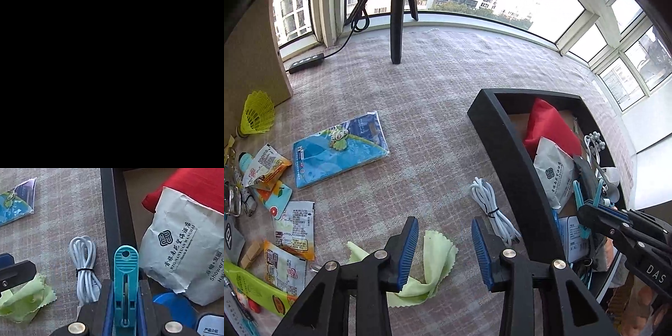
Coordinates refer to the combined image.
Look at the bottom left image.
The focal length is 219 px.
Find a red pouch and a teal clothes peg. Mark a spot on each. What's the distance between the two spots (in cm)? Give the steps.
Red pouch: at (220, 184), depth: about 16.8 cm
Teal clothes peg: at (125, 276), depth: about 10.7 cm
Difference in the image plane: about 10.0 cm
Depth difference = 16.8 - 10.7 = 6.1 cm
Total distance = sqrt(difference in the image plane^2 + depth difference^2) = sqrt(10.0^2 + 6.1^2) = 11.7 cm
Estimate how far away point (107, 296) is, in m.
0.099
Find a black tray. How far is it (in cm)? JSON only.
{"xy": [107, 191], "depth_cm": 19.1}
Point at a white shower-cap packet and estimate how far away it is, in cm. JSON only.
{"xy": [187, 255], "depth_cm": 16.4}
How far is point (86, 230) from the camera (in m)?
0.238
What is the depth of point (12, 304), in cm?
19.3
